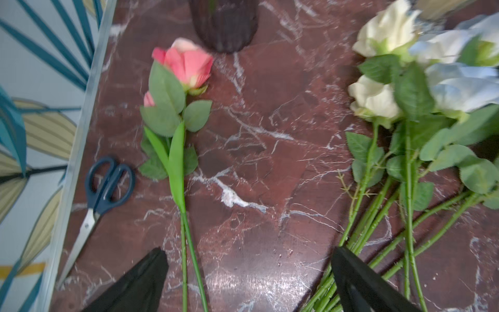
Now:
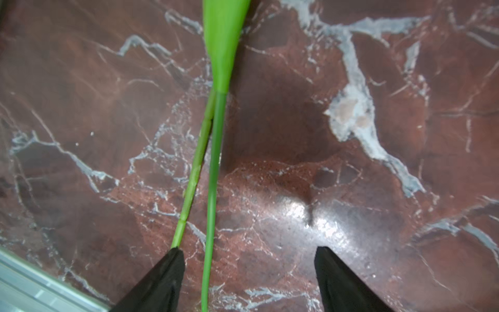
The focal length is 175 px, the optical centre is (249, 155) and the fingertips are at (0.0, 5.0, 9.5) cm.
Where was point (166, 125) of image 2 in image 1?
[166, 237]
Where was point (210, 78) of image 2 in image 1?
[179, 210]
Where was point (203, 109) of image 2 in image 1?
[179, 223]
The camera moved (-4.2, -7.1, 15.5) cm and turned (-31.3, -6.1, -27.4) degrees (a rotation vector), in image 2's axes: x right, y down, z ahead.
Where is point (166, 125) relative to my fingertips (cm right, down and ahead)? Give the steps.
In image 1: (166, 237)
Lens distortion: small, but non-square pixels can throw off triangulation
Depth by eye ≈ 10.1 cm
Right of the camera = (x − centre x) × depth ÷ focal length = (166 − 249) × 10.1 ÷ 175 = -4.8 cm
Down from the camera = (y − centre y) × depth ÷ focal length = (125 − 155) × 10.1 ÷ 175 = -1.7 cm
From the fingertips = (right, down, depth) − fingertips = (-4.8, -1.7, 10.1) − (0.0, 5.0, 9.5) = (-4.8, -6.7, 0.6) cm
Would the fingertips close on that exact spot? no
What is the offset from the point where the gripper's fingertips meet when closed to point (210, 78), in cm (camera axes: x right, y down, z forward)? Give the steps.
In image 1: (179, 210)
Lens distortion: small
With the camera's turn undone = (179, 210) rotated by (31.3, 6.1, 27.4) degrees = (204, 81)
Parallax in x = 204 − 210 = -6 px, too small to triangulate
Depth by eye ≈ 8.9 cm
Right of the camera ≈ -2.0 cm
Down from the camera ≈ -3.7 cm
From the fingertips = (right, down, depth) − fingertips = (-2.0, -3.7, 8.9) − (0.0, 5.0, 9.5) = (-2.0, -8.7, -0.6) cm
Would the fingertips close on that exact spot? no
